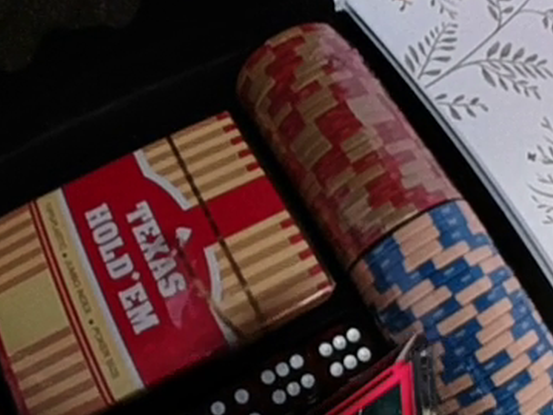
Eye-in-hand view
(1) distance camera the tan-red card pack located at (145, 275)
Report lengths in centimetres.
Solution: 13 cm
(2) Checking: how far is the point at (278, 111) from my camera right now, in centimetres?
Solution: 15 cm
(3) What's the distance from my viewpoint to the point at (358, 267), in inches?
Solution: 5 in
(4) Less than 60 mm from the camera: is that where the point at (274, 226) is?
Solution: no
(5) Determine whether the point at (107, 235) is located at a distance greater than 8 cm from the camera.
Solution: yes
